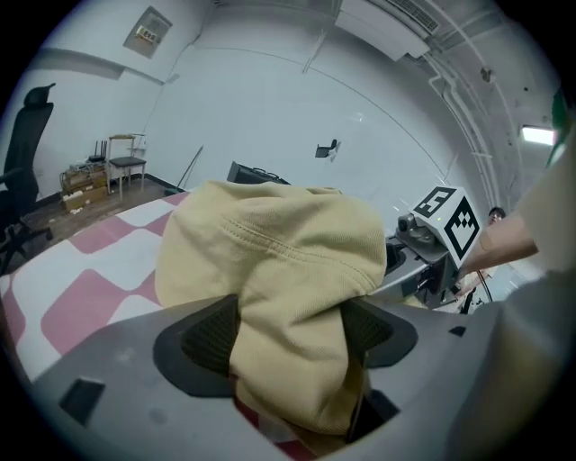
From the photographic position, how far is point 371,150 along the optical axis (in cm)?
138.6

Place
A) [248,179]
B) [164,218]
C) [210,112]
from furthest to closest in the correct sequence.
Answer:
[210,112]
[248,179]
[164,218]

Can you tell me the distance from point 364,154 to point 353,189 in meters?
0.46

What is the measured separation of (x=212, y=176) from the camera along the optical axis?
154.6 cm

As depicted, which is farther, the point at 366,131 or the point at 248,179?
the point at 366,131

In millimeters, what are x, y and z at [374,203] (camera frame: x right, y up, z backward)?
(1147, 356, -1667)

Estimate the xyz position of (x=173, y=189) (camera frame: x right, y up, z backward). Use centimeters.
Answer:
(-162.9, 56.3, -150.3)

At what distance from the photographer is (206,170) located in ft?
4.94

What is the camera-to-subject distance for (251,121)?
127.6 cm

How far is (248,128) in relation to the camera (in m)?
1.31

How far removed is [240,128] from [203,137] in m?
0.50

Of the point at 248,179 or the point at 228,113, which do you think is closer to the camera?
the point at 248,179

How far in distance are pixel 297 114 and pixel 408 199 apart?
1.89 m

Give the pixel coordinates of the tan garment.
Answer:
[280, 261]

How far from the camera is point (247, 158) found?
1.47 metres

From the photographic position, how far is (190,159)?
142.6cm

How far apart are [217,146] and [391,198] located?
7.845ft

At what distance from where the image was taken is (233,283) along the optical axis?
90 mm
